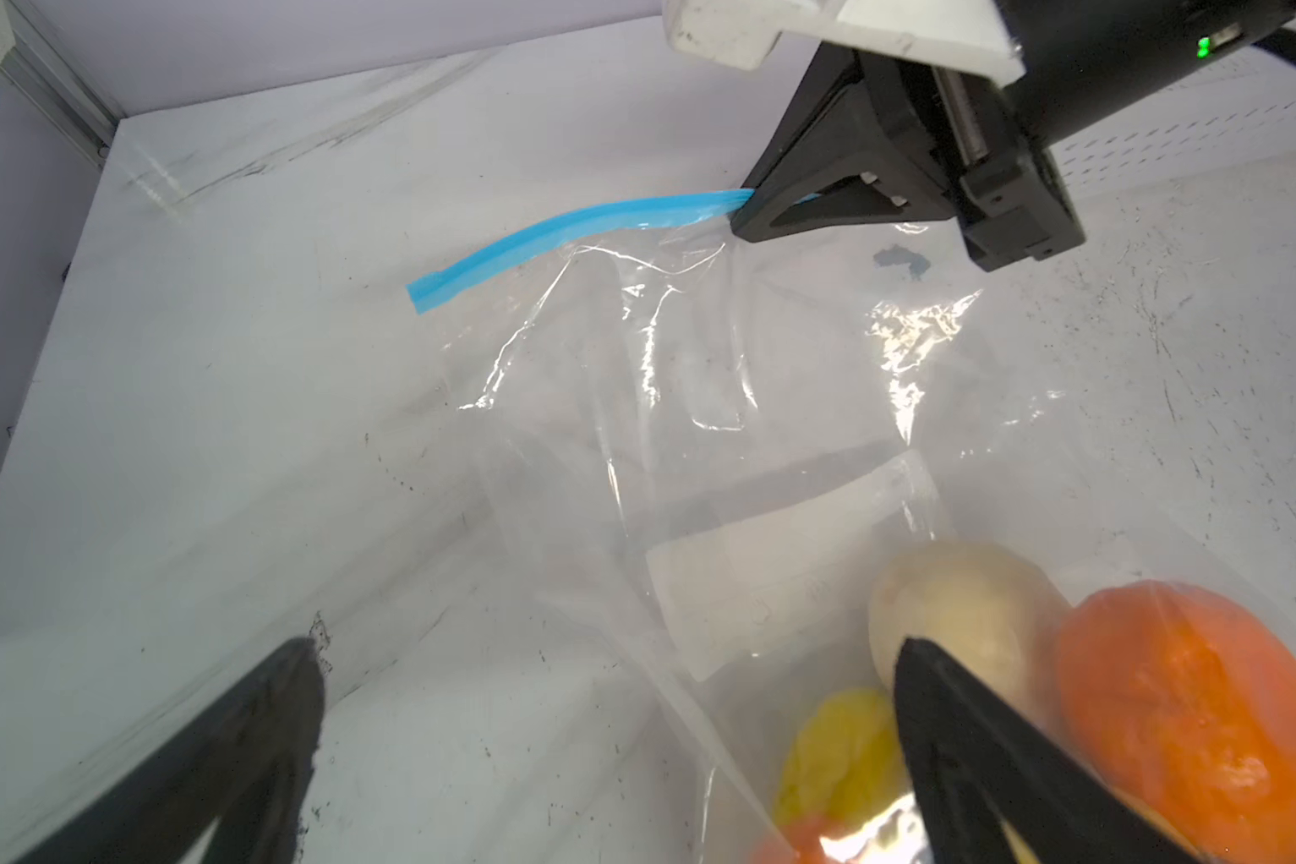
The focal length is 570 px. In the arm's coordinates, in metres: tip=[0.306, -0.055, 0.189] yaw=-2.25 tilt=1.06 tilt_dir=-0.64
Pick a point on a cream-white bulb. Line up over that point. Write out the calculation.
Cream-white bulb: pixel (959, 606)
Where the gripper would land: (637, 729)
Error right in the picture ≈ 0.116 m
Error up in the picture ≈ 0.030 m
Picture right, in the arm's axes = (cos(yaw), sin(yaw)) = (cos(-2.25), sin(-2.25)) = (-0.628, -0.778)
Picture up, in the arm's axes = (-sin(yaw), cos(yaw)) = (0.778, -0.628)
Move = error right * picture right + error up * picture up = 0.116 * (-0.628, -0.778) + 0.030 * (0.778, -0.628) = (-0.050, -0.109) m
Goal = tip + move = (0.306, -0.055) + (-0.050, -0.109) = (0.256, -0.164) m
Distance to move = sqrt((-0.050)^2 + (-0.109)^2) = 0.120 m
Lined up to begin with (within 0.02 m)? 0.120 >= 0.02, so no
